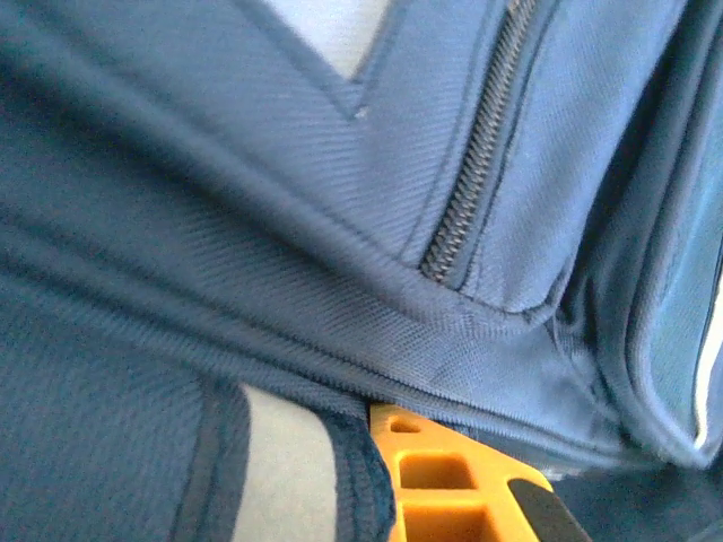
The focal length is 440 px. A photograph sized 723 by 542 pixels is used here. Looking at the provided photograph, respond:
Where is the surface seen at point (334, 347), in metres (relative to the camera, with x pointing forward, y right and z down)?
(0.086, -0.004, 0.015)

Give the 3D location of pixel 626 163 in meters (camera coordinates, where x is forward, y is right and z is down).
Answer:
(0.123, 0.076, -0.030)

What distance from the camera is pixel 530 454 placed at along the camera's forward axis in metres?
0.129

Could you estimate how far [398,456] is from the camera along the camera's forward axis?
70mm

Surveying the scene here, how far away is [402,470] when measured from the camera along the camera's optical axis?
0.071m

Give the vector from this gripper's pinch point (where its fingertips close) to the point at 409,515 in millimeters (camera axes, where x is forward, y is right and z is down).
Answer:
(-35, 6, -1)

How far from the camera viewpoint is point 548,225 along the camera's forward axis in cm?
10.7

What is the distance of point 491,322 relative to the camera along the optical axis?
0.102 m

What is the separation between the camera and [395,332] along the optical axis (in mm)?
94

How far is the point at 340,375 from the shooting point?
87 mm

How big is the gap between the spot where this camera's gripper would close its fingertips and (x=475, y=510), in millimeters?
38

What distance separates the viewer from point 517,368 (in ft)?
0.382

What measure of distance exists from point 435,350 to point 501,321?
18 mm

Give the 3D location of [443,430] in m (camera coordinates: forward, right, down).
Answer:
(0.078, 0.015, 0.029)

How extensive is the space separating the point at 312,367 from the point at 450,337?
0.111 ft

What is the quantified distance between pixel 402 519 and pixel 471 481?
0.051 ft

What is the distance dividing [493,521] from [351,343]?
41 mm

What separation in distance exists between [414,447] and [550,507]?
22 mm

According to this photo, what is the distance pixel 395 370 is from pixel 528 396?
0.161ft

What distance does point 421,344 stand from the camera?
0.097 m
